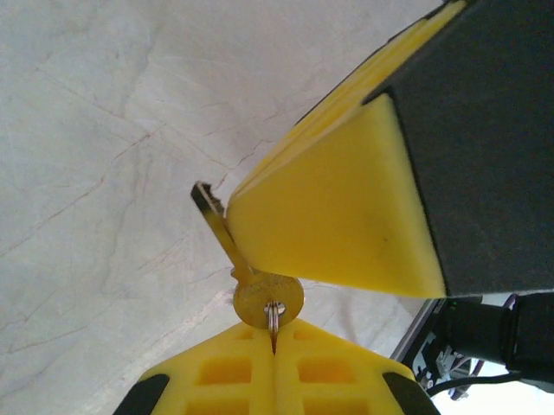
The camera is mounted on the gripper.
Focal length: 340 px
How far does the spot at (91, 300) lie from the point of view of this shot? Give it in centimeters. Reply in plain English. In camera coordinates, the spot at (91, 300) has a depth of 16.9 cm.
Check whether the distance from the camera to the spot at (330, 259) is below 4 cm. No
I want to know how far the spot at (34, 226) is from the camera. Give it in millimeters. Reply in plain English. Measured from the camera, the spot at (34, 226) is 155 mm away.
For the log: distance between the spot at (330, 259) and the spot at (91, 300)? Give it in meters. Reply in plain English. The Euclidean distance from the spot at (330, 259) to the spot at (91, 300) measures 0.153 m.
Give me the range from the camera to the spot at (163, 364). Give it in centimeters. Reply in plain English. The distance from the camera to the spot at (163, 364) is 6.7 cm.
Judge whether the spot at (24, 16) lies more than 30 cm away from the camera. No
